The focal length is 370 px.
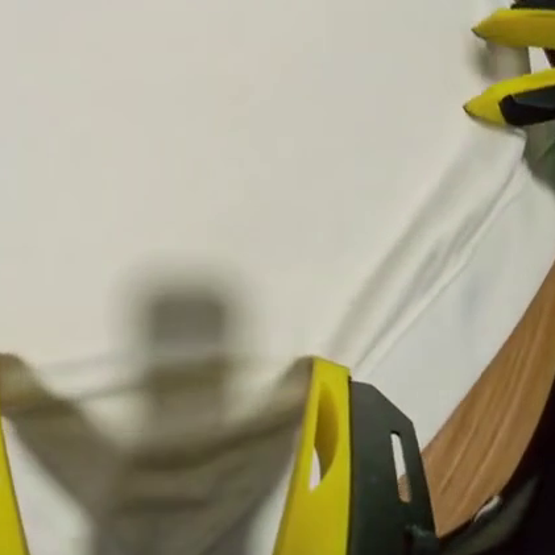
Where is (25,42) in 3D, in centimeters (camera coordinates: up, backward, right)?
(15.0, -16.6, -13.0)

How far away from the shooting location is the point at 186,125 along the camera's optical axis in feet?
0.639

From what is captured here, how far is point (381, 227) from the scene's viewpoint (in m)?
0.228

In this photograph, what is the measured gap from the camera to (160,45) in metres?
0.194

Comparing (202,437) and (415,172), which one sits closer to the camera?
(202,437)

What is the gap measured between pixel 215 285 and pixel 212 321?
19mm

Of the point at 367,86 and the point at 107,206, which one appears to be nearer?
the point at 107,206

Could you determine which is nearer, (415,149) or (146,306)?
(146,306)

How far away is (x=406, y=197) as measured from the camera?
0.242 meters

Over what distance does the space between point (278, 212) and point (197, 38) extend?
116 millimetres

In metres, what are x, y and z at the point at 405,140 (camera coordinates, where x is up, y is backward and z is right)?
(0.092, -0.246, 0.089)

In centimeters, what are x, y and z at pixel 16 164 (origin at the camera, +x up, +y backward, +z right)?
(6.8, -16.0, -12.9)

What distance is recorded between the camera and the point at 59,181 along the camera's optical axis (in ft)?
0.551

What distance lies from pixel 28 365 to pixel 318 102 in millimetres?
225

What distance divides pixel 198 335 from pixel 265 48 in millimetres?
179

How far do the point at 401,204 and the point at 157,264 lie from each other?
156 millimetres

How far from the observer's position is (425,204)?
0.243m

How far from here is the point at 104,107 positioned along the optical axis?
0.180m

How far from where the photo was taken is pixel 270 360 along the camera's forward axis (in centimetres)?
20.0

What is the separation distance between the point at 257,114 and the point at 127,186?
0.086 m

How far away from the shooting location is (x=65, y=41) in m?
0.174
